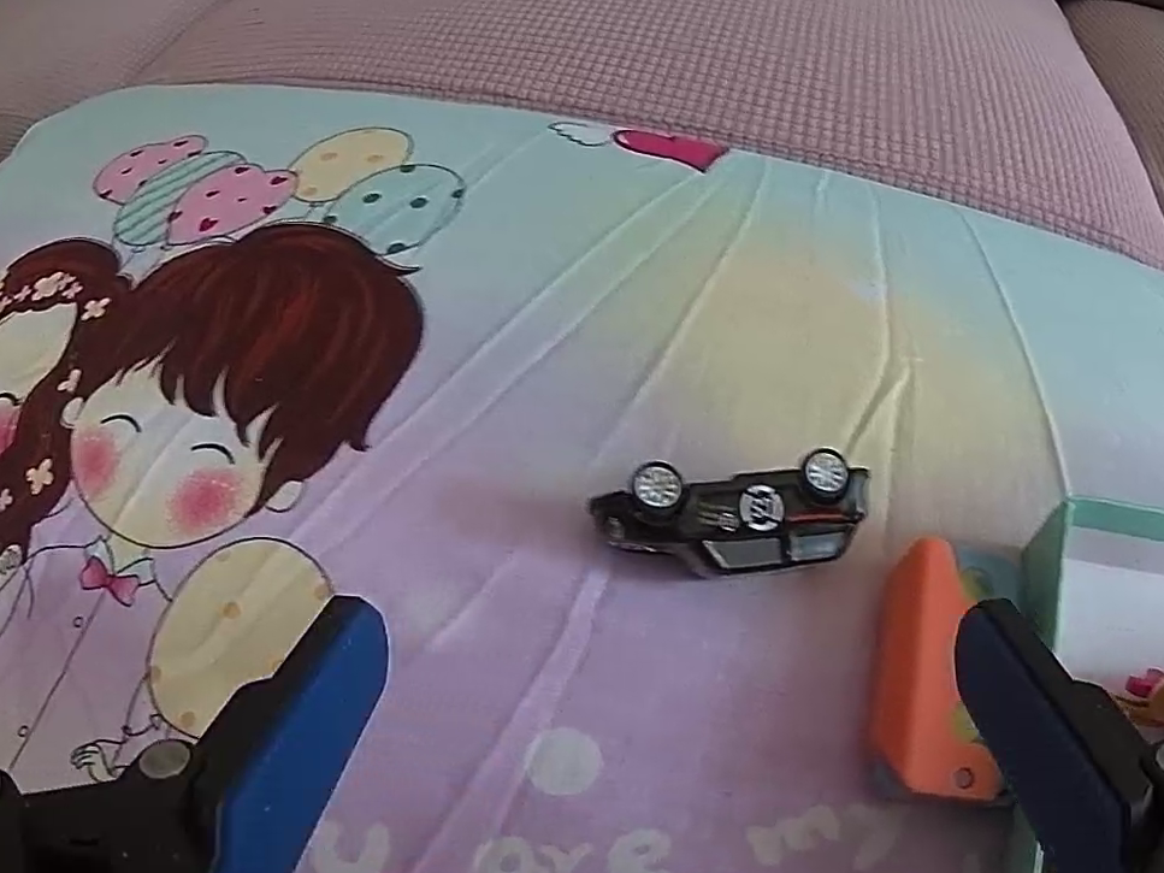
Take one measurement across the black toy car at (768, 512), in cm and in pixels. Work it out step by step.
Real span ≈ 7.0 cm
Edges: (595, 526), (865, 505)
Span in the image = √((865 - 595)² + (526 - 505)²) = 271 px
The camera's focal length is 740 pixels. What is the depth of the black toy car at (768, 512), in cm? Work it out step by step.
Depth = focal length × real span / span in the image = 740 × 7.0 / 271 = 19.1 cm
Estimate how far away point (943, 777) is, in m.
0.152
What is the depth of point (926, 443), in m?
0.228
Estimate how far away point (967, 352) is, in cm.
25.2
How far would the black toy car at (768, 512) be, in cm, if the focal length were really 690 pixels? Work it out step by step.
Depth = focal length × real span / span in the image = 690 × 7.0 / 271 = 17.8 cm
